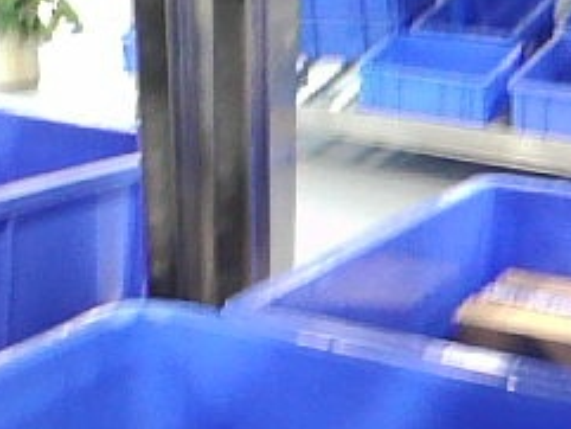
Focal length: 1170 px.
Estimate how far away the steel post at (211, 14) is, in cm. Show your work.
Actual size: about 12.1 cm
Endpoints: (135, 18), (296, 10)
Apparent size = sqrt((296 - 135)^2 + (18 - 10)^2) = 161 px
Depth = focal length * actual size / apparent size = 1170 * 12.1 / 161 = 87.9 cm
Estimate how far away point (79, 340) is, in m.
0.554
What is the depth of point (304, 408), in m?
0.566
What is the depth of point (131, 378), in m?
0.591
